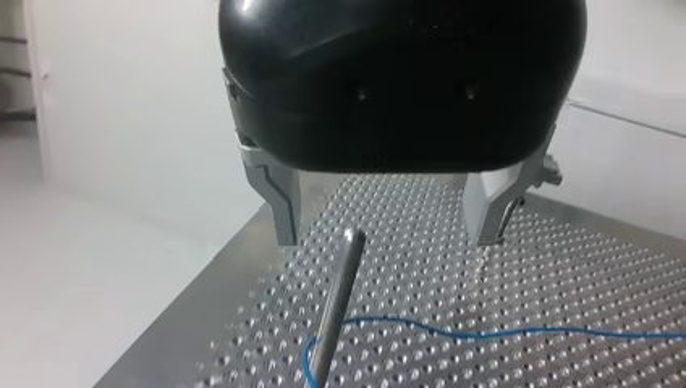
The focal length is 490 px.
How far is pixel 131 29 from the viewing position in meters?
1.272

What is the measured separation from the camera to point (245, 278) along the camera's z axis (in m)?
0.423

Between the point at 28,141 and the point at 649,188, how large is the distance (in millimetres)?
1963

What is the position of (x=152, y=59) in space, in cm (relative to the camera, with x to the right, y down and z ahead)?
(-51.3, -39.4, 129.3)

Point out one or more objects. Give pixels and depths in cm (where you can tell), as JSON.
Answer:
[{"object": "thin metal post", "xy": [340, 298], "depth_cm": 24.6}, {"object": "thin blue cable", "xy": [486, 335]}, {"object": "holed table", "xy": [565, 267], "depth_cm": 54.8}]

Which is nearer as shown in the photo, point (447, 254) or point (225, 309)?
point (225, 309)

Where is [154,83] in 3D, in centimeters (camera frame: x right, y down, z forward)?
(-52.0, -33.9, 132.3)

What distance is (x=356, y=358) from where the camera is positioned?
0.374 metres

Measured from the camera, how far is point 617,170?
3.540ft

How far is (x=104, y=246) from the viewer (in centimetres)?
141.0

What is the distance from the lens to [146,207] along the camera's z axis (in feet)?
5.017

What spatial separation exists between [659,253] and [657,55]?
55.5 cm

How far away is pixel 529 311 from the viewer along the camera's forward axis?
1.536 ft

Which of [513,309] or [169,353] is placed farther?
[513,309]

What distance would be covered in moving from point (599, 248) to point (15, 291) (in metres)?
1.289

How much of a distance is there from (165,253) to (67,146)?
468mm

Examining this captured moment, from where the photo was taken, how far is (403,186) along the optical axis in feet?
2.075

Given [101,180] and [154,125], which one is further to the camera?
[101,180]
